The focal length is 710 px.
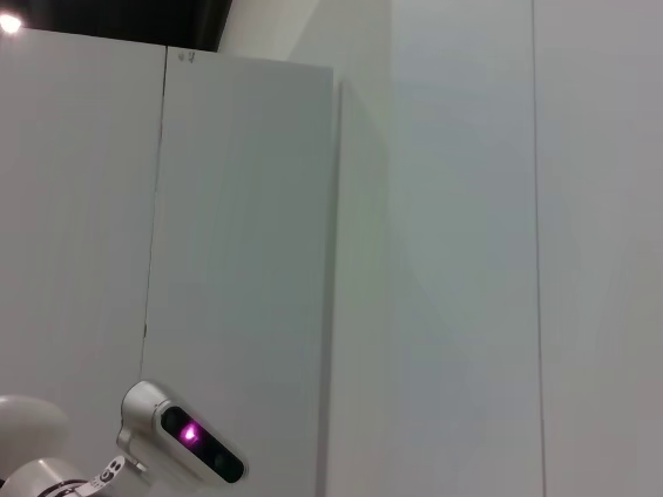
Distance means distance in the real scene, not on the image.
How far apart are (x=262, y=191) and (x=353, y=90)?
0.905ft

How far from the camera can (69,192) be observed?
4.625ft

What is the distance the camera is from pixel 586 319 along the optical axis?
619 millimetres

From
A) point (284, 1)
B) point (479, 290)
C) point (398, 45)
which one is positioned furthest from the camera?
point (284, 1)

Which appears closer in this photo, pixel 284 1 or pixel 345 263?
pixel 345 263

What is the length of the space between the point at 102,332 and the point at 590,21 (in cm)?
106.8

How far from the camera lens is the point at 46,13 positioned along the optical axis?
3919 millimetres

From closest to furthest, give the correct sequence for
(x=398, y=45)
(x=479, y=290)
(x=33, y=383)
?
(x=479, y=290), (x=398, y=45), (x=33, y=383)

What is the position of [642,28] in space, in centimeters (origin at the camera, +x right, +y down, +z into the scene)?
(25.0, -17.7, 57.4)

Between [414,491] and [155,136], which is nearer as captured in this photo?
[414,491]

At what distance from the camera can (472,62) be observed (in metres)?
0.849

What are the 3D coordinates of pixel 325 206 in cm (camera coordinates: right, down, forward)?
(-1.2, -8.6, 146.5)

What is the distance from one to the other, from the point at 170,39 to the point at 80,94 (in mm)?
2788

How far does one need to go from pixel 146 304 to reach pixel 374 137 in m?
0.556

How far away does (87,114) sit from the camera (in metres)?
1.435

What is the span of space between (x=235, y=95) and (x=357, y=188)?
1.172 feet

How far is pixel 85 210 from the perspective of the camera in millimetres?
1409

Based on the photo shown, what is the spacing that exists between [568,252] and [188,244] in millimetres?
924

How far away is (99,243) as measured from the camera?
1.404 m

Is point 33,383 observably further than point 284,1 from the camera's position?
No

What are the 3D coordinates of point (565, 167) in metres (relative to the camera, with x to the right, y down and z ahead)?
(0.217, -0.076, 0.661)

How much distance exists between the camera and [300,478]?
1395 millimetres

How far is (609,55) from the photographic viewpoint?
60.9 cm
